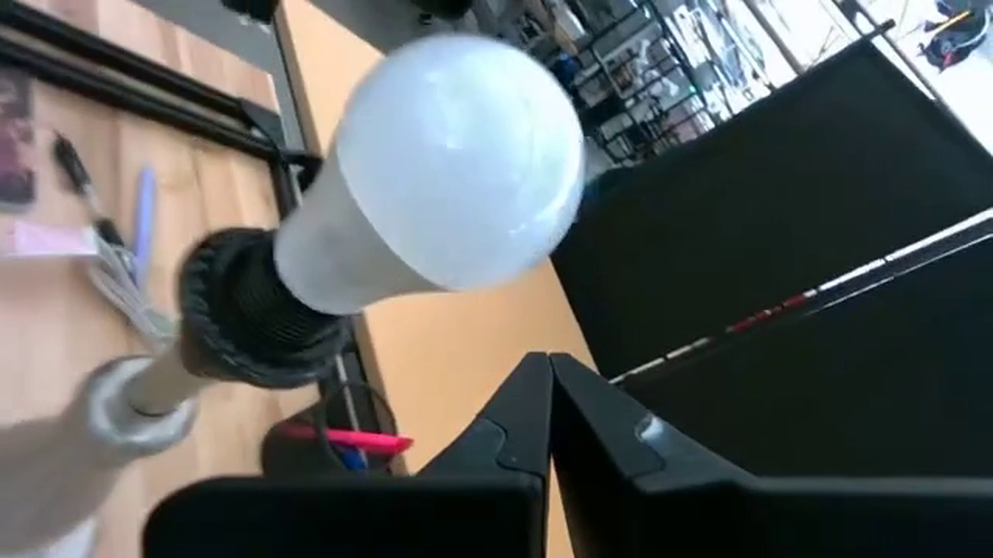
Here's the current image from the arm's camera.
width across the bulb at (436, 211) ... 5.6 cm
the bulb at (436, 211) distance to camera ... 11.0 cm
